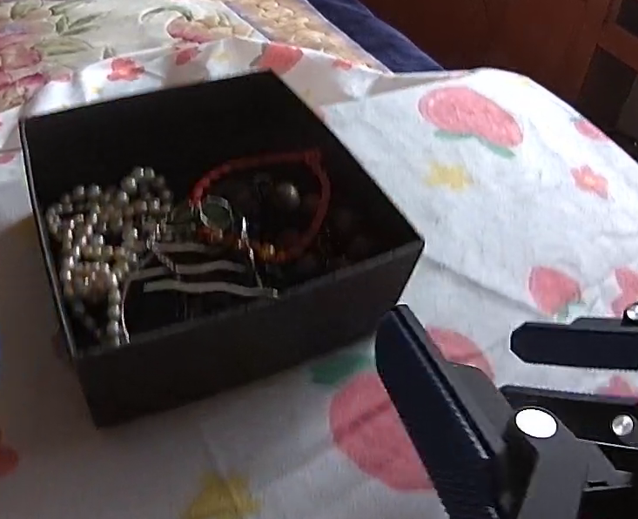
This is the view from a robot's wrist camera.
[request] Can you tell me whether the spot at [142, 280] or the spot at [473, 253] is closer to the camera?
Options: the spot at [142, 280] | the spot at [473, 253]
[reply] the spot at [142, 280]
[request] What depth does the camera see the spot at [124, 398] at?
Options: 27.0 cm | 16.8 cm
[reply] 16.8 cm
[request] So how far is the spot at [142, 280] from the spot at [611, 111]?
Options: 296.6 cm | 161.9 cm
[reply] 161.9 cm
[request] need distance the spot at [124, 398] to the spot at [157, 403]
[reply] 1.8 cm
